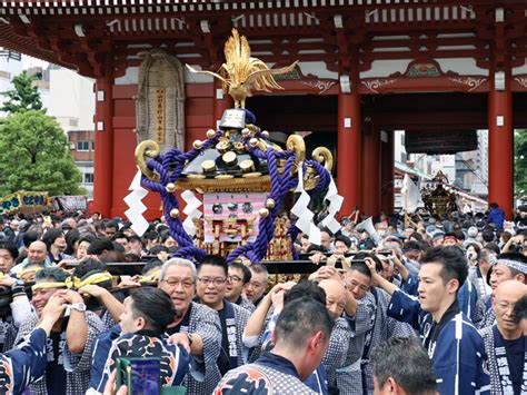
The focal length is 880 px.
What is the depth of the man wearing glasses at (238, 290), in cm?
638.7
